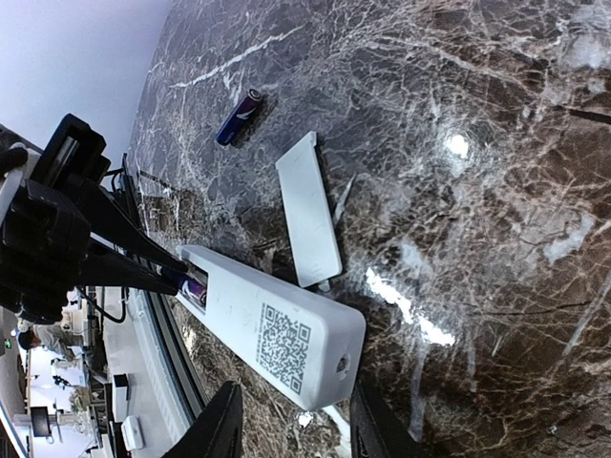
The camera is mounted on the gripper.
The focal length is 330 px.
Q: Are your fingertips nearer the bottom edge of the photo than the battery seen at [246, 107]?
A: yes
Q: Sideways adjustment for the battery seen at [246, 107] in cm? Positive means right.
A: -2.9
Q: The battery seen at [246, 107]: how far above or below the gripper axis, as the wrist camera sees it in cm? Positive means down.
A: -7.4
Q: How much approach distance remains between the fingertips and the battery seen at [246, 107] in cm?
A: 12.5
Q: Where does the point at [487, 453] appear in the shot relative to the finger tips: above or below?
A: below
